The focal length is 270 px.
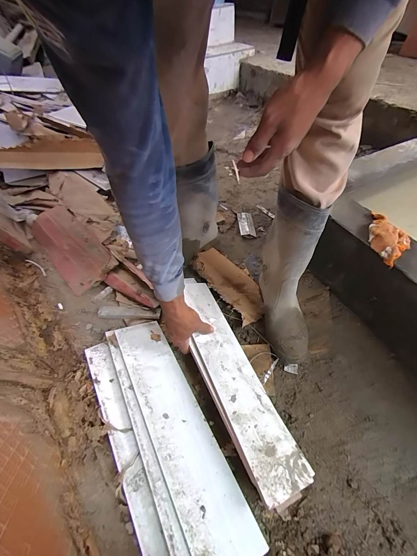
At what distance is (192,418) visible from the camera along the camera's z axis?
0.555 meters

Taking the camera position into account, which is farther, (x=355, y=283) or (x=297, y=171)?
(x=355, y=283)

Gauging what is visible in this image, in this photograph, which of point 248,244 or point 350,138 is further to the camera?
point 248,244

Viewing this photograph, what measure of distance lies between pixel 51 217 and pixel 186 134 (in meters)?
0.672

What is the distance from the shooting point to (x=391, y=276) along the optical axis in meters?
0.586

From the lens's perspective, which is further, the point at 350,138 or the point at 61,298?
the point at 61,298

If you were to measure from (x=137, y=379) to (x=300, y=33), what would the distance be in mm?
673

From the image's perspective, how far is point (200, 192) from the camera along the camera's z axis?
0.710 m

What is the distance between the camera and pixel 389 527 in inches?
18.22

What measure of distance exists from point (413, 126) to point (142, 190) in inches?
51.51

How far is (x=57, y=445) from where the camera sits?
532 millimetres

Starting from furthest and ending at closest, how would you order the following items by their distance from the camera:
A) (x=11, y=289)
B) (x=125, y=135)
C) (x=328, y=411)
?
(x=11, y=289)
(x=328, y=411)
(x=125, y=135)

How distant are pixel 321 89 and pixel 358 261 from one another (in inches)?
17.43

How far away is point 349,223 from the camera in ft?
2.203

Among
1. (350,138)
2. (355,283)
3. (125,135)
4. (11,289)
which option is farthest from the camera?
(11,289)

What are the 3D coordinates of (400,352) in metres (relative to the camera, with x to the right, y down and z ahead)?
(0.458, 0.177, 0.636)

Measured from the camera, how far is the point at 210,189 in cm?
72.1

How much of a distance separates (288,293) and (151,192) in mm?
423

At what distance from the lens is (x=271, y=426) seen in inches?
20.62

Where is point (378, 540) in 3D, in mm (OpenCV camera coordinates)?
(289, 446, 454)

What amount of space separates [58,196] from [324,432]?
3.903 feet

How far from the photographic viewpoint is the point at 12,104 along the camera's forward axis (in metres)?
1.584

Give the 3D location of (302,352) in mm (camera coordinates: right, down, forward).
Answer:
(217, 172, 615)
